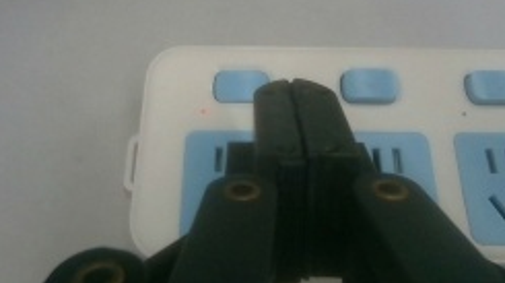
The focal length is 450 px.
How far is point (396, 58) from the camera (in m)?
0.153
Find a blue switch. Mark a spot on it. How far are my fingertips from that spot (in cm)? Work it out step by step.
Where the fingertips would meet: pixel (286, 112), depth ≈ 11.2 cm
Blue switch: pixel (493, 85), depth ≈ 14.7 cm
Forward = object depth - fingertip depth = 14.7 - 11.2 = 3.5 cm
Right of the fingertips ≈ 7.1 cm
Down from the fingertips ≈ -0.7 cm
Distance = √(forward² + right² + down²) = √(3.5² + 7.1² + (-0.7)²) = 7.9 cm
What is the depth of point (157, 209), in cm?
13.1
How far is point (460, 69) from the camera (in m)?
0.151
